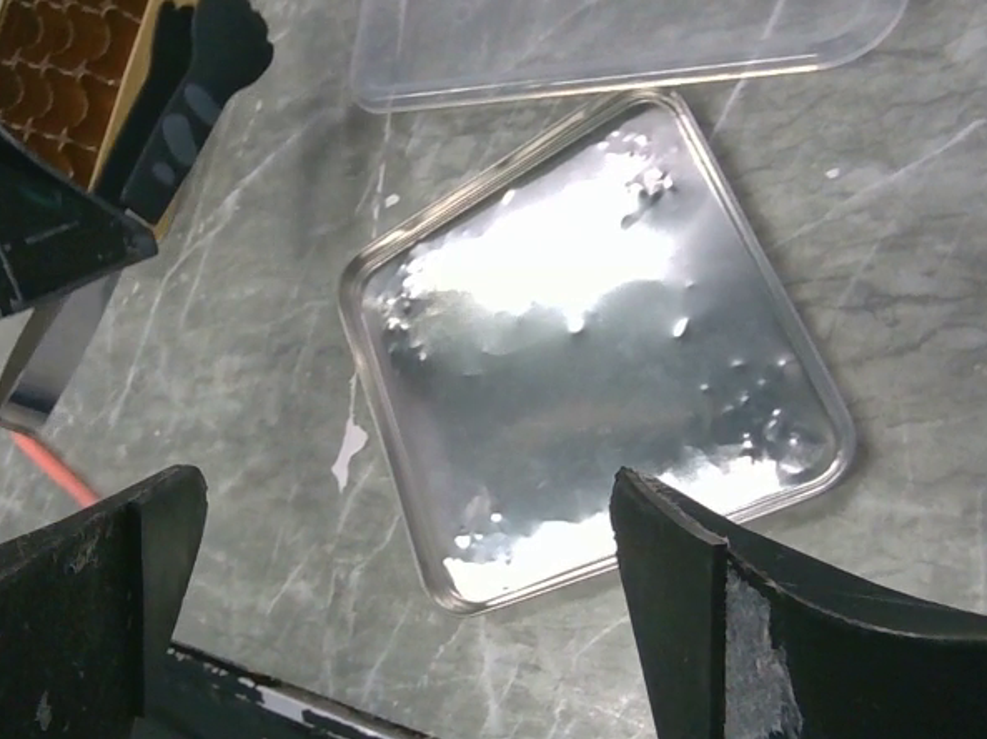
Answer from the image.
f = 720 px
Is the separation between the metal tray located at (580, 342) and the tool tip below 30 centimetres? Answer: yes
